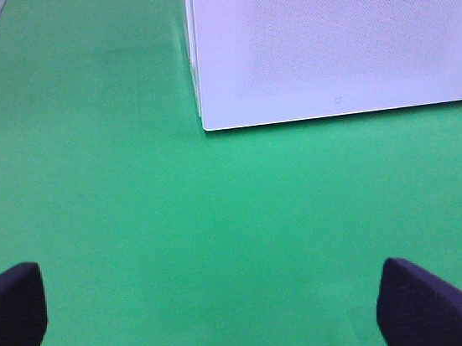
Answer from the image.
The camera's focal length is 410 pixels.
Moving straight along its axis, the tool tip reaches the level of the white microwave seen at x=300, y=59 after 15.1 inches.
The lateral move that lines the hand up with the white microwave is 4.1 inches right.
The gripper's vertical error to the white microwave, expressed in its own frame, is 1.5 inches up.
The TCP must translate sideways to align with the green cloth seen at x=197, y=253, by 0.5 inches left.
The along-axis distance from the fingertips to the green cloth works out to 10.4 inches.
